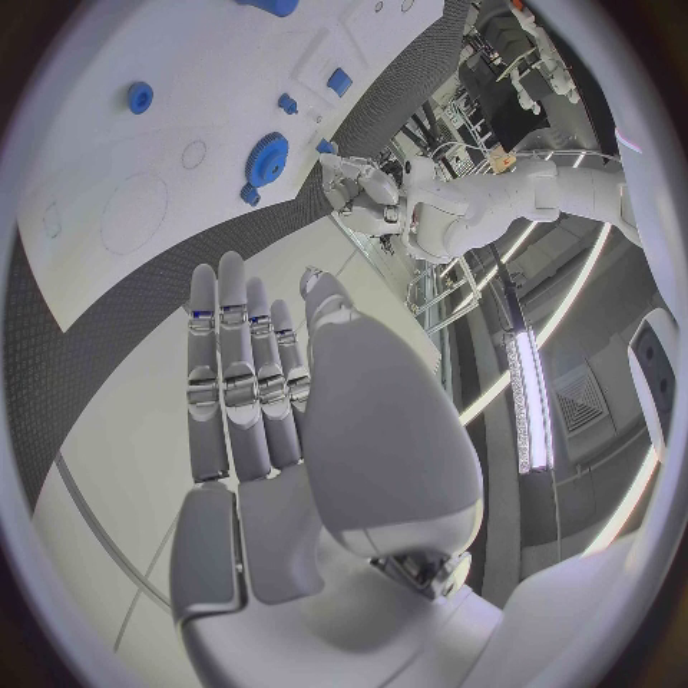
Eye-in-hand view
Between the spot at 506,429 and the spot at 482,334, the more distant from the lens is the spot at 482,334.
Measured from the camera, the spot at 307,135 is 0.21 m away.
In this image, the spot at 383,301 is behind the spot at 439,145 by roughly 0.76 m.
